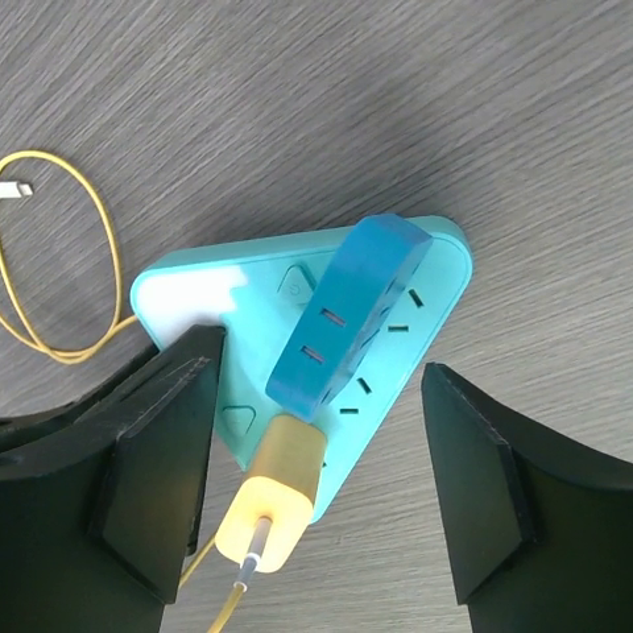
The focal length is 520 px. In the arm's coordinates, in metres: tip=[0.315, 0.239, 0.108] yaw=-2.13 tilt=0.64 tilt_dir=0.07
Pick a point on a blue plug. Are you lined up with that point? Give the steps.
Blue plug: at (369, 271)
Spot straight below the gripper: (323, 371)
Gap right in the image ≈ 0.011 m
Gap up in the image ≈ 0.031 m
Image right, in the arm's axes = (cos(yaw), sin(yaw)) = (cos(-2.13), sin(-2.13)) = (-0.531, -0.848)
Image up, in the arm's axes = (-sin(yaw), cos(yaw)) = (0.848, -0.531)
Move = gap right × image right + gap up × image up = 0.011 × (-0.531, -0.848) + 0.031 × (0.848, -0.531) = (0.020, -0.026) m
Goal = tip + move = (0.315, 0.239) + (0.020, -0.026) = (0.335, 0.213) m
Length of the move = √(0.020² + (-0.026)²) = 0.033 m
Lined up (within 0.02 m)? 0.033 ≥ 0.02, so no
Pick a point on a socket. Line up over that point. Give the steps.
Socket: at (252, 286)
Spot straight below the gripper: (323, 371)
Gap right in the image ≈ -0.044 m
Gap up in the image ≈ 0.010 m
Image right, in the arm's axes = (cos(yaw), sin(yaw)) = (cos(-2.13), sin(-2.13)) = (-0.531, -0.848)
Image up, in the arm's axes = (-sin(yaw), cos(yaw)) = (0.848, -0.531)
Move = gap right × image right + gap up × image up = -0.044 × (-0.531, -0.848) + 0.010 × (0.848, -0.531) = (0.032, 0.032) m
Goal = tip + move = (0.315, 0.239) + (0.032, 0.032) = (0.347, 0.271) m
Length of the move = √(0.032² + 0.032²) = 0.045 m
Already lined up (within 0.02 m)? 0.045 ≥ 0.02, so no
